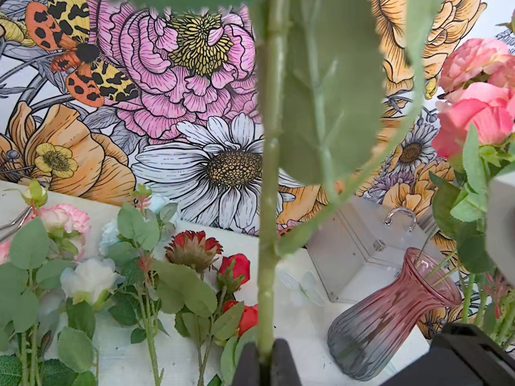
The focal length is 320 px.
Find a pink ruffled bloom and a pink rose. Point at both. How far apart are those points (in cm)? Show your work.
Pink ruffled bloom: pixel (479, 56), depth ≈ 35.4 cm
Pink rose: pixel (486, 106), depth ≈ 30.2 cm
Difference in the image plane ≈ 6.8 cm
Depth difference = 35.4 − 30.2 = 5.2 cm
Straight-line distance = √(difference in the image plane² + depth difference²) = √(6.8² + 5.2²) = 8.6 cm
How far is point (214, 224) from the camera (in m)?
0.678
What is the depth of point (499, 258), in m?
0.101
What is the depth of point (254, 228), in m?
0.720
